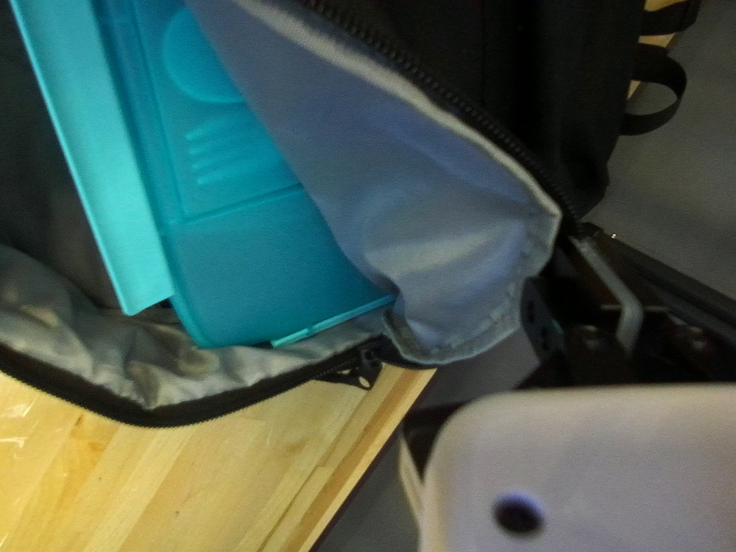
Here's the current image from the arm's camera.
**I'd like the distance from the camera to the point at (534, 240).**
about 15.0cm

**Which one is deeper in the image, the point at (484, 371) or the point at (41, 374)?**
the point at (484, 371)

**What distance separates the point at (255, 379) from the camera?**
about 23.0cm

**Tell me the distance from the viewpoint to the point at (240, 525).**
about 48.2cm

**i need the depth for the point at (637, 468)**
about 6.9cm

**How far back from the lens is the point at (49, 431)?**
about 33.5cm

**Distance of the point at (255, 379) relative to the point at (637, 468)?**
about 18.2cm

